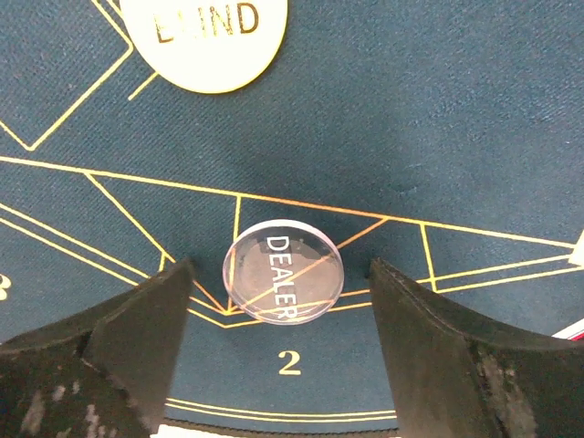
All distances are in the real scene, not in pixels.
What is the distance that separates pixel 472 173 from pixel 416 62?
0.045 meters

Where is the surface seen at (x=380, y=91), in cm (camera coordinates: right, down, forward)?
(2.9, -4.4, 11.9)

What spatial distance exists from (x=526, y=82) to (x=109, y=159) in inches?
5.87

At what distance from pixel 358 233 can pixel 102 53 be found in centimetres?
11.1

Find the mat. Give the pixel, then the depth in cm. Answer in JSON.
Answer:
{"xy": [438, 119], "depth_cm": 12.3}

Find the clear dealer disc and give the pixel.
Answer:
(284, 270)

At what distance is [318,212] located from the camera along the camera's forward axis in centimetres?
14.1

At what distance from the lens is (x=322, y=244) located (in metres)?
0.145

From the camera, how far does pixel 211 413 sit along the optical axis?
19.9 centimetres

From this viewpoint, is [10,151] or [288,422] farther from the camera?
[288,422]

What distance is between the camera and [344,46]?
0.374 ft

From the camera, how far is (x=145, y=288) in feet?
0.362

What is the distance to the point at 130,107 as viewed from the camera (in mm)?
126

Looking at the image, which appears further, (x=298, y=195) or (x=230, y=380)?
(x=230, y=380)

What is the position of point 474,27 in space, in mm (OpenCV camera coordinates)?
(56, -60, 110)

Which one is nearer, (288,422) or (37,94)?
(37,94)

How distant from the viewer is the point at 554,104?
118 mm

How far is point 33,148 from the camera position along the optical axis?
0.440ft

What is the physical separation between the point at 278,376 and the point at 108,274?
0.318 feet
